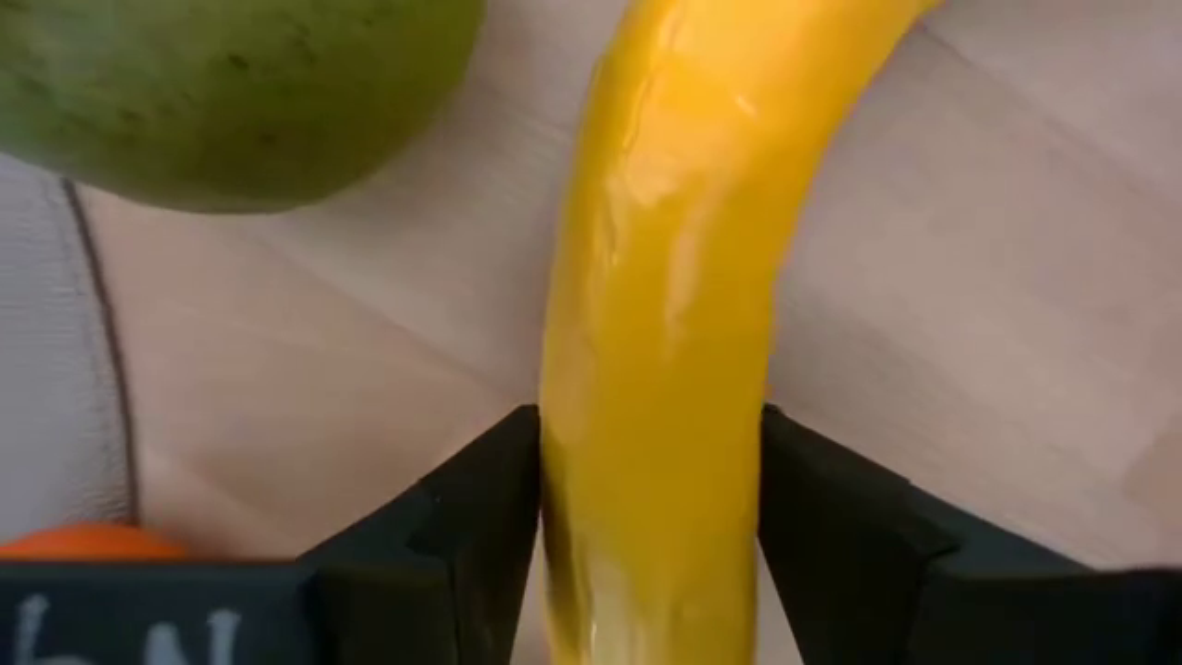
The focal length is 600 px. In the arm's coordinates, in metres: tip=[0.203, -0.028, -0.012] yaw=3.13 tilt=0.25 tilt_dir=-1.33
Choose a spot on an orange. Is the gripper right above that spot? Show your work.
Orange: at (84, 542)
Where the gripper would land: (647, 430)
Offset right in the image ≈ -0.101 m
Offset up in the image ≈ -0.020 m
Image right, in the arm's axes = (cos(yaw), sin(yaw)) = (cos(3.13), sin(3.13)) = (-1.000, 0.012)
Image up, in the arm's axes = (-sin(yaw), cos(yaw)) = (-0.012, -1.000)
Move = offset right * image right + offset up * image up = -0.101 * (-1.000, 0.012) + (-0.020) * (-0.012, -1.000) = (0.101, 0.019) m
New position = tip + move = (0.203, -0.028) + (0.101, 0.019) = (0.304, -0.009) m
Distance to move = sqrt(0.101^2 + 0.019^2) = 0.103 m
Lined up (within 0.02 m)? 0.103 >= 0.02, so no
